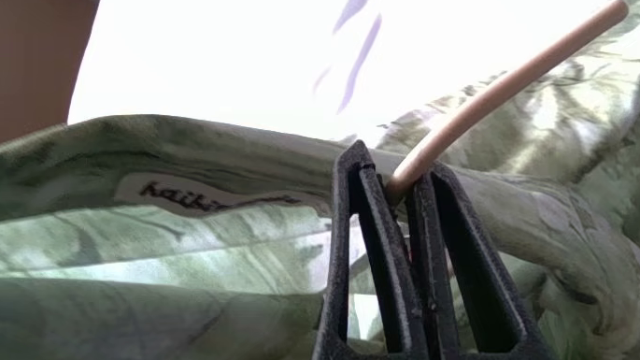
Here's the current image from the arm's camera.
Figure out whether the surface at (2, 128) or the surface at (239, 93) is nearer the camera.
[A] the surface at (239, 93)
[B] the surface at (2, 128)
A
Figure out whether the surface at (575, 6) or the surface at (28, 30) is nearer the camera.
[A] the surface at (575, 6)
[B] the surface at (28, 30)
A
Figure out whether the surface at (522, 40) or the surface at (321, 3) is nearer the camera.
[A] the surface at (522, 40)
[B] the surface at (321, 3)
A
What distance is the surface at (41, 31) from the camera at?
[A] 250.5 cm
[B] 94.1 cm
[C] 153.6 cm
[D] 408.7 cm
C
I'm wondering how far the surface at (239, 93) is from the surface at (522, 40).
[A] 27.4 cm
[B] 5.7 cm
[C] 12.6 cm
A
